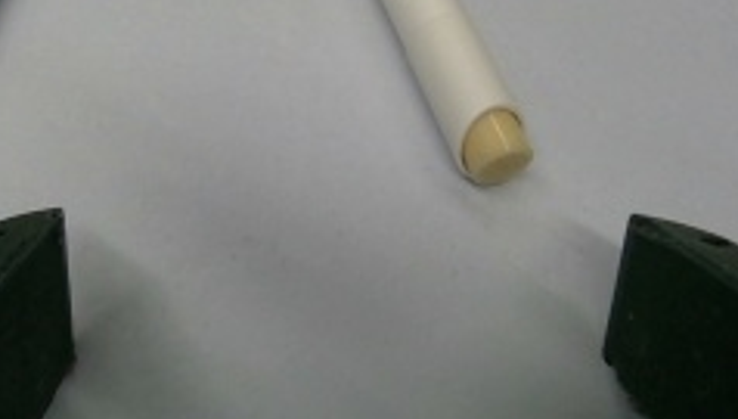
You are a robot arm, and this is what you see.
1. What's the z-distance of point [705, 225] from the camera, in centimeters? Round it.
12 centimeters from the camera.
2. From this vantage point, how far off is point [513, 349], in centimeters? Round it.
I'd say 11 centimeters.
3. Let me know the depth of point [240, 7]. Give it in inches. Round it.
That's 5 inches.
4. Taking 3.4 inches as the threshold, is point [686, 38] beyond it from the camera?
Yes
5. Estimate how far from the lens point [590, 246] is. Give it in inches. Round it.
Approximately 5 inches.
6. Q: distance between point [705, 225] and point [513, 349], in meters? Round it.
About 0.04 meters apart.
